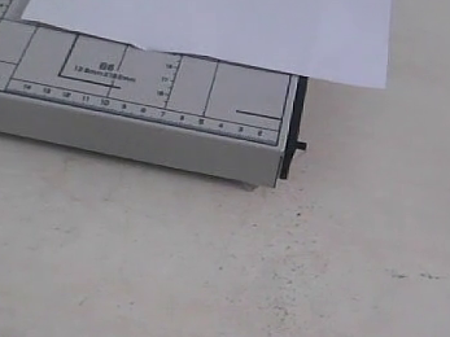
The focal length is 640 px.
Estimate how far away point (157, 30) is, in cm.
35.5
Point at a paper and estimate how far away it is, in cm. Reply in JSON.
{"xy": [313, 23], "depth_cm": 36.6}
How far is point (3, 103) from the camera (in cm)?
33.2
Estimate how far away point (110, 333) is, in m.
0.30
